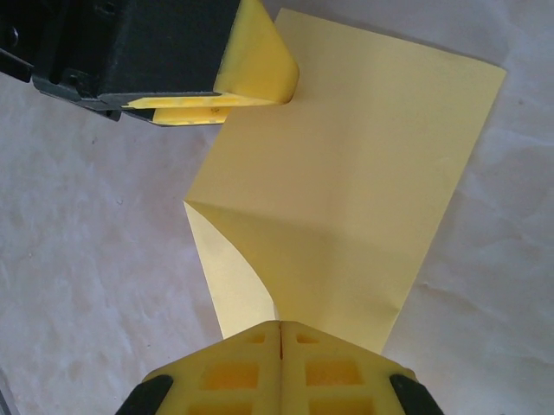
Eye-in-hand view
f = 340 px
1. Which is farther away in this picture, point (346, 22) or point (92, 33)?
1) point (346, 22) 2) point (92, 33)
1
2. Depth of point (75, 385) minus depth of point (136, 111)?
1) 7 cm 2) 12 cm 3) 20 cm 4) 4 cm
1
3. what is distance of point (306, 277) to the camera
1) 21 cm 2) 31 cm 3) 15 cm 4) 10 cm
3
4. I want to know how far point (529, 306) is from the camera.
1) 21 cm 2) 36 cm 3) 7 cm 4) 12 cm
4
5. Please verify whether the lens is less than 10 cm from point (148, 305).
1) Yes 2) No
2
